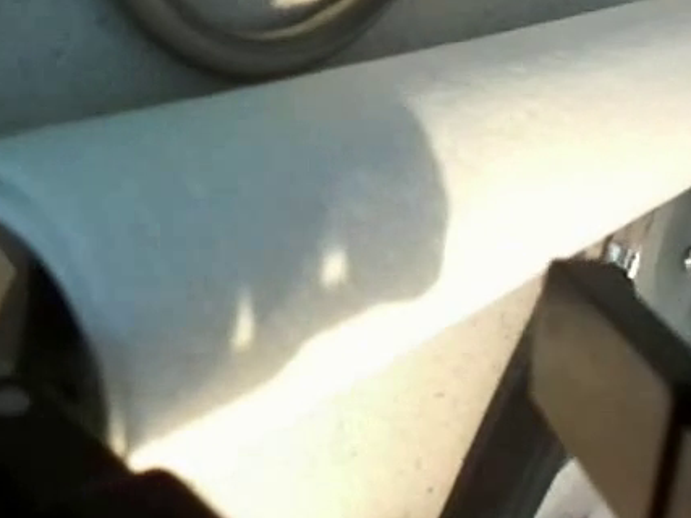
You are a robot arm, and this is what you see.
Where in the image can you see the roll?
x=277, y=185
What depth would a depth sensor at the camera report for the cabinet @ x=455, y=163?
I can't find the cabinet in this picture.
